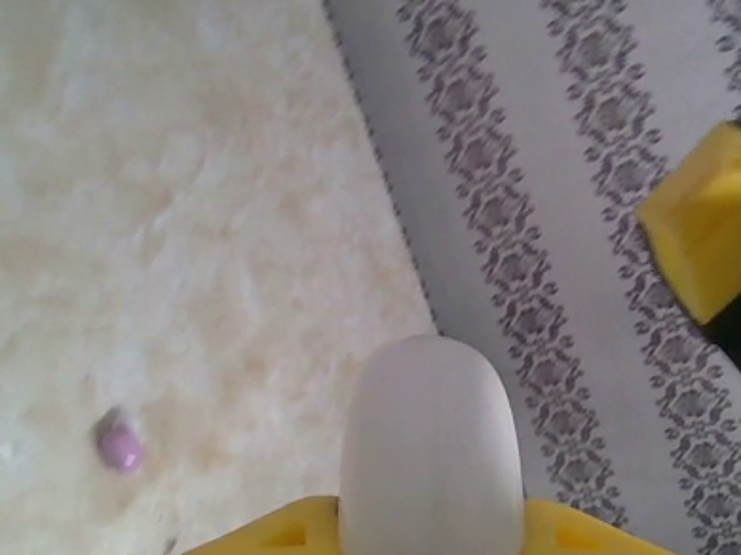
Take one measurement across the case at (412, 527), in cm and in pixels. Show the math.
Real size: about 1.9 cm
Opposite edges: (341, 527), (523, 527)
Apparent size = 523 - 341 = 182 px
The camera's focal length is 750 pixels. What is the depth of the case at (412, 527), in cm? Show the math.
Depth = focal length * real size / apparent size = 750 * 1.9 / 182 = 7.8 cm
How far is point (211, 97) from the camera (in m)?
0.480
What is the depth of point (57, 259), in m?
0.346
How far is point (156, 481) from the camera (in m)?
0.370
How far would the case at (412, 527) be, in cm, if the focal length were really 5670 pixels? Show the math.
Depth = focal length * real size / apparent size = 5670 * 1.9 / 182 = 59.2 cm
